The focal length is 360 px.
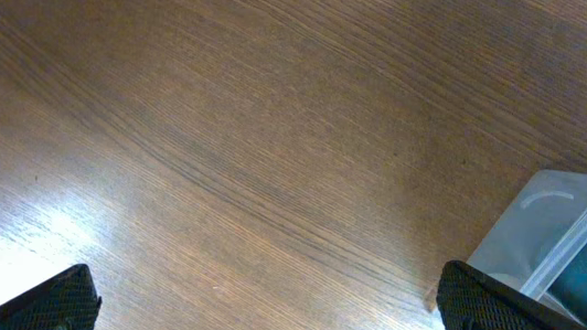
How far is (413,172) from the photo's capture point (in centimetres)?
31.5

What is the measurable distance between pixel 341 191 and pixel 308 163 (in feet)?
0.125

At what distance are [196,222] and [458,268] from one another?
0.922ft

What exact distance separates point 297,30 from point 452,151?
16.8cm

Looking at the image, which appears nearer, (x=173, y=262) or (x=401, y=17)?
(x=401, y=17)

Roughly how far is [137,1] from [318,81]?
18.2 cm

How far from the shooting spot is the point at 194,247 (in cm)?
34.0

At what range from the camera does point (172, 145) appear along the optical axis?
1.080 feet

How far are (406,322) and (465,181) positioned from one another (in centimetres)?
13.7

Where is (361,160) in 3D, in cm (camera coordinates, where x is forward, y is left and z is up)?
(31.7, -5.9, 0.4)

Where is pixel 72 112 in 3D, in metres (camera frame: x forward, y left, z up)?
(0.333, 0.216, 0.052)

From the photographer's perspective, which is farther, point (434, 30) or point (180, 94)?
point (180, 94)

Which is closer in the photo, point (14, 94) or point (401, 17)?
point (401, 17)

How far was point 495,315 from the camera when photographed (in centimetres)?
7.6

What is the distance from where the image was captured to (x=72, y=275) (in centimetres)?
8.3

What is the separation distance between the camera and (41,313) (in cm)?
7.1

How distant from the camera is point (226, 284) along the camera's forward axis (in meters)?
0.342

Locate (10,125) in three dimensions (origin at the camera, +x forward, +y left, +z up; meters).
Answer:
(0.340, 0.286, 0.040)

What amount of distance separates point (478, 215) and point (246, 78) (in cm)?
23.3

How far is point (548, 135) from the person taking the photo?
0.303m

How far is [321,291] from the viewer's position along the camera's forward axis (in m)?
0.335
